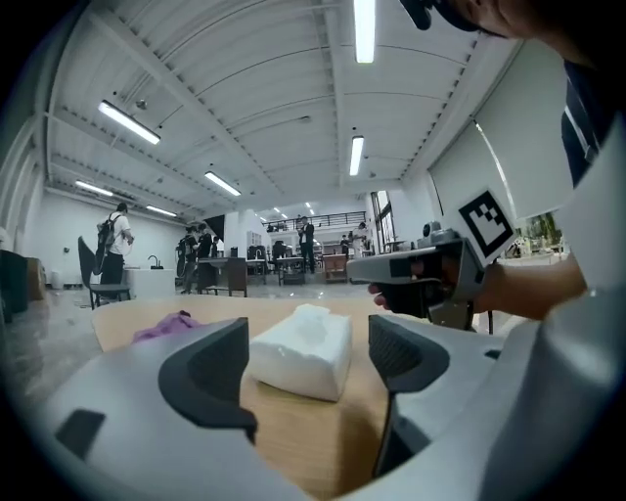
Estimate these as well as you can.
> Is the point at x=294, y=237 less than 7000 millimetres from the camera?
yes
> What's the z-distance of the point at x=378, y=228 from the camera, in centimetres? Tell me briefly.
The estimated depth of the point at x=378, y=228 from the camera is 517.5 centimetres.
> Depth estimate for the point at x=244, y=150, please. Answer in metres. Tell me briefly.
The point at x=244, y=150 is at a depth of 2.482 metres.
